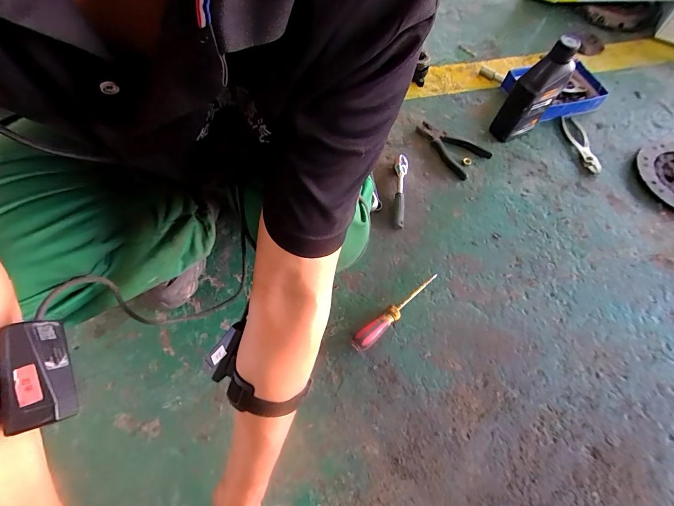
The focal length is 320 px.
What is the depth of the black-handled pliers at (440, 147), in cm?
78.4
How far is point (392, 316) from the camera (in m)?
0.589
